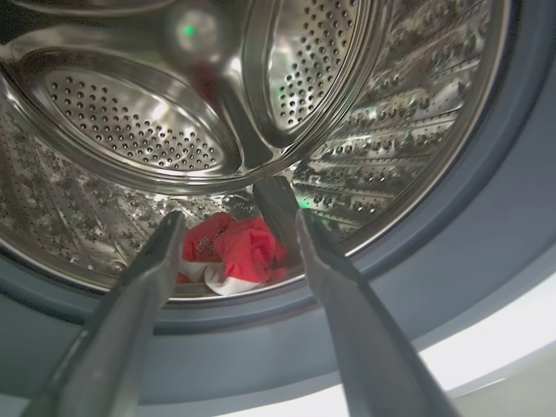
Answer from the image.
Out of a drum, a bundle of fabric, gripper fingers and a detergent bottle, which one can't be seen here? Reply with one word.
Bottle
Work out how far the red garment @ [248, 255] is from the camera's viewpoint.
around 0.275 m
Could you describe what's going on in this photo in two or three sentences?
The camera looks into the metal drum of what appears to be a front-loading washing machine or dryer, with a grey rim around the opening. A crumpled bundle of red and white fabric lies at the bottom of the drum. Two grey gripper fingers reach in from the lower edge of the view, on either side of the fabric.
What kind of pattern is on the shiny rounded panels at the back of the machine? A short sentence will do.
They are dotted with rows of small round holes.
